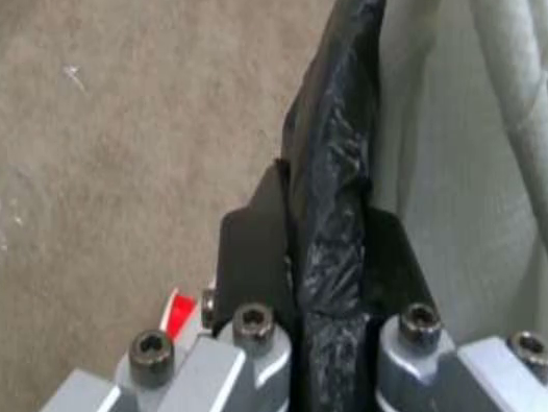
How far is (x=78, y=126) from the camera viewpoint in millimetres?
600

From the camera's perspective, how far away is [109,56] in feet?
2.212

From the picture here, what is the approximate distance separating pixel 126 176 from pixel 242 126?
0.198 m

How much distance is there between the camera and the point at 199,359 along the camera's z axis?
3.15 inches

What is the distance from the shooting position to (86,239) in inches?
21.28

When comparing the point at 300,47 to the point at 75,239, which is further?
the point at 300,47

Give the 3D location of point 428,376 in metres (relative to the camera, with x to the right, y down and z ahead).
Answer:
(0.025, 0.021, 0.084)

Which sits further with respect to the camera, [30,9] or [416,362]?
[30,9]

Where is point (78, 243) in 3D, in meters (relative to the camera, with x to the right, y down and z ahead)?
(-0.209, 0.030, 0.534)

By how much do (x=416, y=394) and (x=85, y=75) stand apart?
633 millimetres

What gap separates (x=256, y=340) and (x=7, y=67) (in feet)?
1.979

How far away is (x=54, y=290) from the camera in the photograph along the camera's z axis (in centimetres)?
49.8

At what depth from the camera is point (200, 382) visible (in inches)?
2.96

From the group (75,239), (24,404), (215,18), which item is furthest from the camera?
(215,18)

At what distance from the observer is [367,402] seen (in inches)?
3.59

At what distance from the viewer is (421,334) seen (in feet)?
0.283

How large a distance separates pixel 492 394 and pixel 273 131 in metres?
0.704

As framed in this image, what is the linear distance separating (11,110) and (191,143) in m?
0.219

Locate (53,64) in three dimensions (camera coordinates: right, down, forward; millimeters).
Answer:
(-276, -133, 623)

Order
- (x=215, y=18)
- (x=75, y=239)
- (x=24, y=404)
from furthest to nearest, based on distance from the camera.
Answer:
1. (x=215, y=18)
2. (x=75, y=239)
3. (x=24, y=404)

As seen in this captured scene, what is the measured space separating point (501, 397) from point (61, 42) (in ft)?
2.210

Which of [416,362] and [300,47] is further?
[300,47]

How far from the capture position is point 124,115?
641 millimetres
